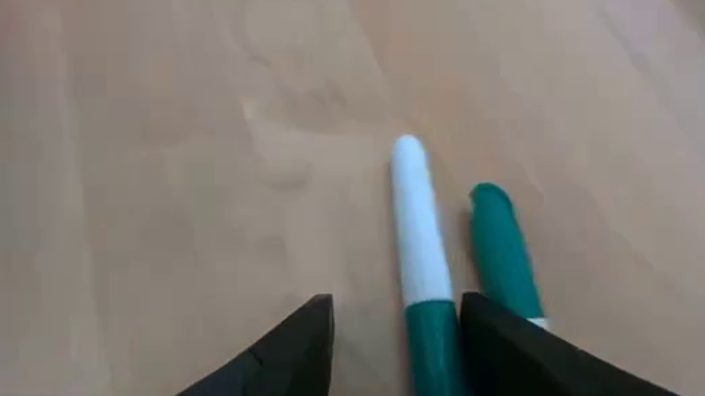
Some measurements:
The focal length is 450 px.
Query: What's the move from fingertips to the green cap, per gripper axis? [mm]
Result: right 9mm, then down 8mm, then back 15mm
